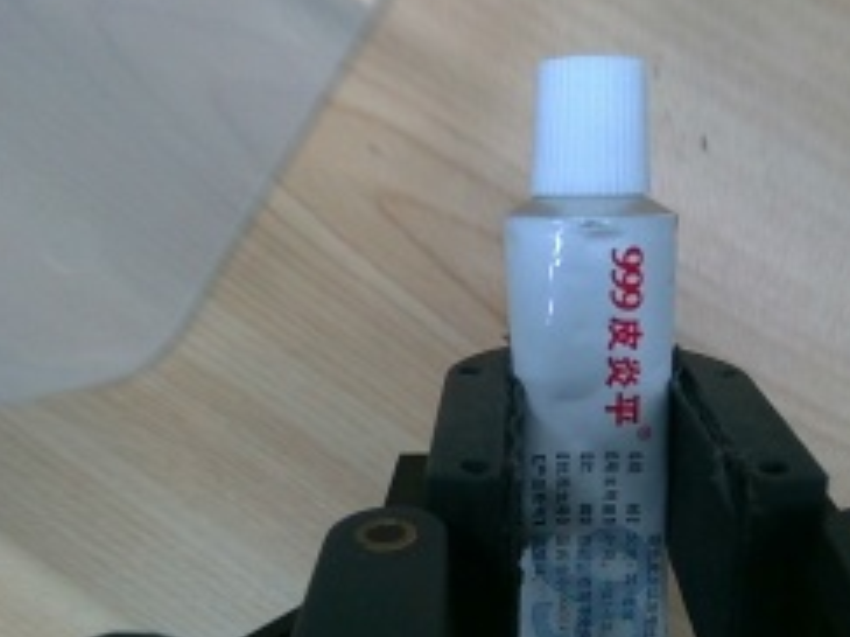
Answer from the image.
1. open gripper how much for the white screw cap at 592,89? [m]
0.013
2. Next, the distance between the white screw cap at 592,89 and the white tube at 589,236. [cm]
1.8
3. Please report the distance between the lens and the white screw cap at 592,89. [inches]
3.6
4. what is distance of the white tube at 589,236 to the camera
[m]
0.089
